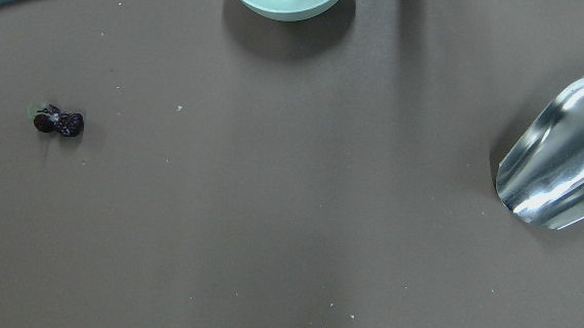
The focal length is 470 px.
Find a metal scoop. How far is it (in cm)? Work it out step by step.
Pixel: (556, 175)
Endpoints: (555, 98), (555, 228)
Span in the image = 228 - 98 = 130 px
True span ≈ 10.7 cm
Distance from the camera = focal length · true span / span in the image = 470 · 10.7 / 130 = 38.7 cm
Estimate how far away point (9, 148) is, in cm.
47.2
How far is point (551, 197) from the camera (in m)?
0.391
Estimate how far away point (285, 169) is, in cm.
43.8
